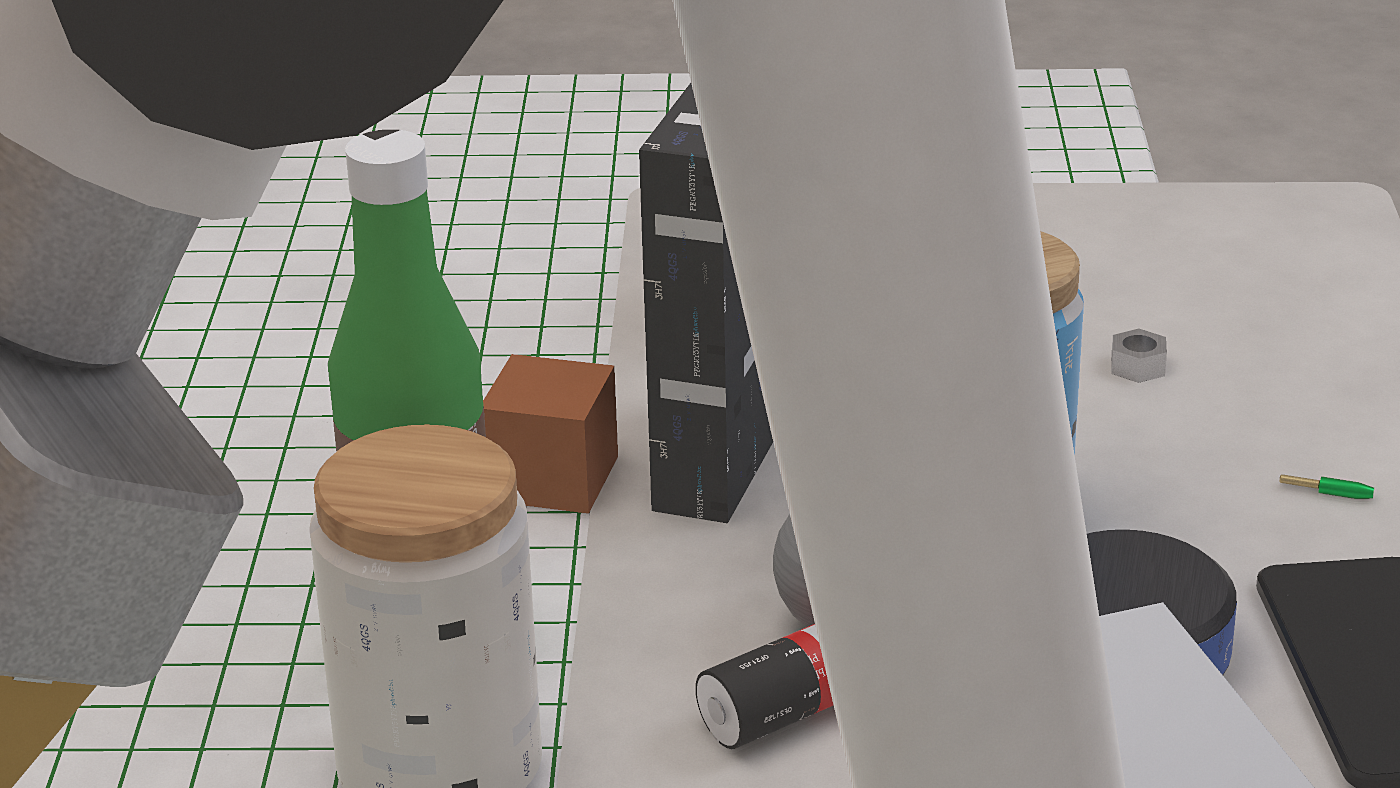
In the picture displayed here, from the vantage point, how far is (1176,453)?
4.130 feet

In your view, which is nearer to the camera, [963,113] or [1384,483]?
[963,113]

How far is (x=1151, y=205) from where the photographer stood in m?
1.473

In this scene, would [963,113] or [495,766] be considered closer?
[963,113]

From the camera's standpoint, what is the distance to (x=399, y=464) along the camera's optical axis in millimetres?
1009

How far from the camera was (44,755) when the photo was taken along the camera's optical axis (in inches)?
42.75

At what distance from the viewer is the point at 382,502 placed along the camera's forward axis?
0.987m

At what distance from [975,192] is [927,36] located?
0.042m

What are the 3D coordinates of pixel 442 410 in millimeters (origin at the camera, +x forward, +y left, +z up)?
(1058, 100, -6)

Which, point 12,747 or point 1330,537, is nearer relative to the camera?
point 12,747

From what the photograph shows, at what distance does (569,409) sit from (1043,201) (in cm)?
38.2

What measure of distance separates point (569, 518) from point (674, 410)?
0.075 m

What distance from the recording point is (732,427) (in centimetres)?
119.9

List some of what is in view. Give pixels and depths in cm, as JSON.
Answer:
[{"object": "nut", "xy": [1138, 355], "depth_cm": 130.9}, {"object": "plug", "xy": [1332, 486], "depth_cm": 122.1}]

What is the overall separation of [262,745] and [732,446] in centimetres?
25.1

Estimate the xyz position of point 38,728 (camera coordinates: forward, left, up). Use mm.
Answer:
(583, 142, -72)

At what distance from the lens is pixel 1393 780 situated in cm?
104.4

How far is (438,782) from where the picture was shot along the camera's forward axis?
1.026 meters
